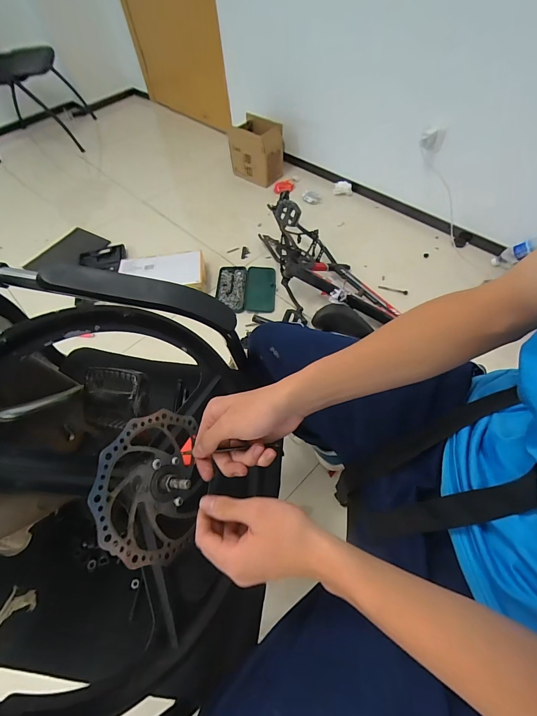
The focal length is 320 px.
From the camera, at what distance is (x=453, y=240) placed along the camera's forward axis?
4.682ft

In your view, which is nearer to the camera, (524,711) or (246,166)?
(524,711)

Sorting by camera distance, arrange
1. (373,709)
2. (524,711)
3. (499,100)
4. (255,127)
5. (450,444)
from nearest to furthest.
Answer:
(524,711), (373,709), (450,444), (499,100), (255,127)

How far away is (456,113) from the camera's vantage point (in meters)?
1.18

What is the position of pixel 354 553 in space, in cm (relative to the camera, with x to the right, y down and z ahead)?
(7.7, 17.3, 28.2)

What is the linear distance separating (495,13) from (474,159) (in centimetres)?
59.7

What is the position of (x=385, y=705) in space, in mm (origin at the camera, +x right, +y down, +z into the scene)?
(114, 337, 309)

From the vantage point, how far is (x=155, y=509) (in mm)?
332

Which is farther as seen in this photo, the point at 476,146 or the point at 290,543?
the point at 476,146

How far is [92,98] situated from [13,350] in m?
2.65

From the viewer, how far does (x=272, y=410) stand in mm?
309

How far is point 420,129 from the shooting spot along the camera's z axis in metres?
1.18

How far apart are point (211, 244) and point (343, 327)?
85.4 cm

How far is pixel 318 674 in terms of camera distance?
336 mm

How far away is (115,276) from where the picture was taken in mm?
457

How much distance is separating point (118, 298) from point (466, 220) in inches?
63.98

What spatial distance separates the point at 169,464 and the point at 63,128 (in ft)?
7.80

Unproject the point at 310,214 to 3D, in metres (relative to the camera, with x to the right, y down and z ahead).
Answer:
(0.206, -0.697, 1.543)

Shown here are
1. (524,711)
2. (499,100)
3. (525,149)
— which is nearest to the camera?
(524,711)

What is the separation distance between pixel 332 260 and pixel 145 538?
3.997 ft

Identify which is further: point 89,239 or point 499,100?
point 89,239

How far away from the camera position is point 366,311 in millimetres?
1148

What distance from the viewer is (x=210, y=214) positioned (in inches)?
61.33
